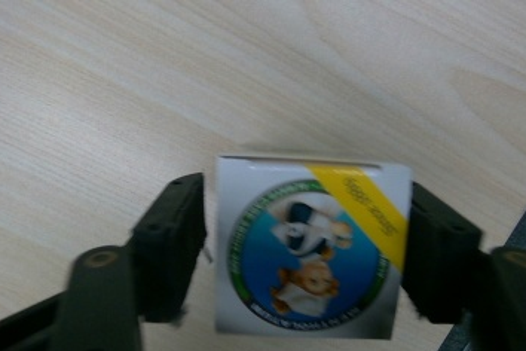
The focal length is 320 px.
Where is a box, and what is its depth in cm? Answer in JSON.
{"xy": [312, 223], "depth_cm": 8.8}
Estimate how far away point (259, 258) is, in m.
0.09
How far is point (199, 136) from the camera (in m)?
0.14
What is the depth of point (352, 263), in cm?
7.9
